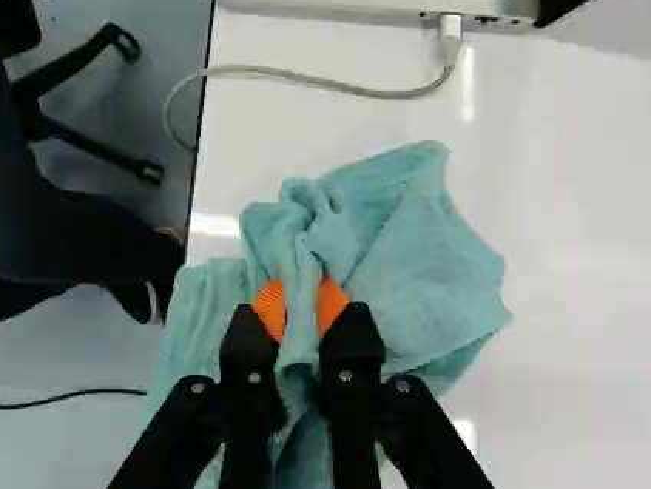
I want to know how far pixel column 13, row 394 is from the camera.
88.5 centimetres
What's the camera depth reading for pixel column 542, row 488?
23.1 centimetres
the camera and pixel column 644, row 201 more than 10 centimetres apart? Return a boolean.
true
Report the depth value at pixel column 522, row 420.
23.4 centimetres
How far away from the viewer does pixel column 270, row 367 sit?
12.9 centimetres
